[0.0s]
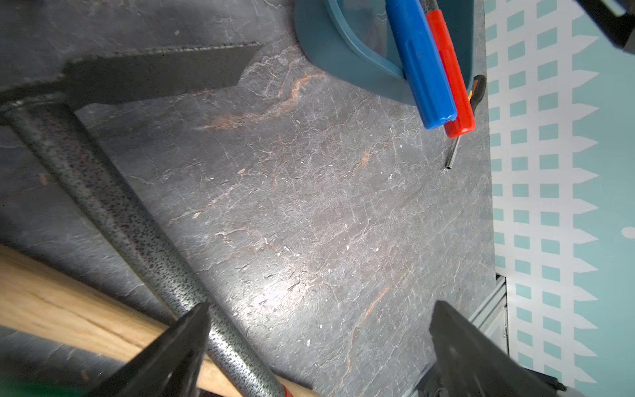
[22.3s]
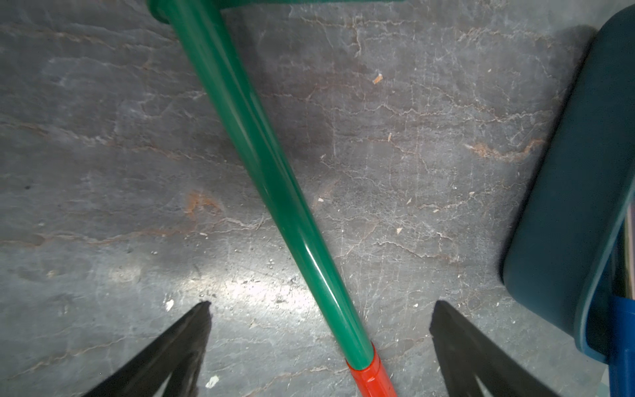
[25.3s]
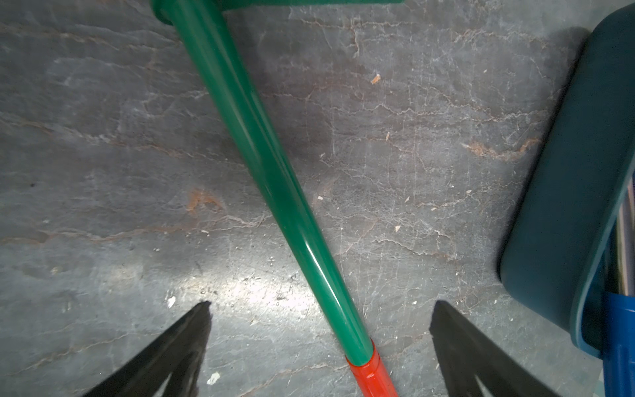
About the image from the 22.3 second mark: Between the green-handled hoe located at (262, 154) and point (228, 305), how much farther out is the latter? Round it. 0.03 meters
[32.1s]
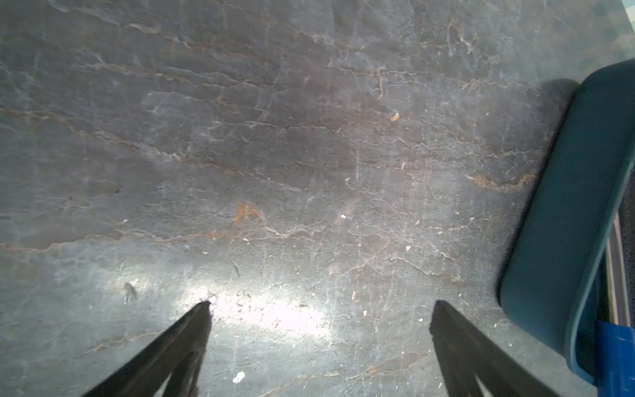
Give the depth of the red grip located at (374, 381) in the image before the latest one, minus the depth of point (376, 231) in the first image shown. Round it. -0.13 meters
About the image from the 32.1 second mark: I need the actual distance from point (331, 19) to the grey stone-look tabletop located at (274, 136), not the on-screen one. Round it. 0.09 meters
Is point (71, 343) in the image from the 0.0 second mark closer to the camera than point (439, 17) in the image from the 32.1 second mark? Yes
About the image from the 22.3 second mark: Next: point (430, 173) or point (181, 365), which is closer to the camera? Point (181, 365)
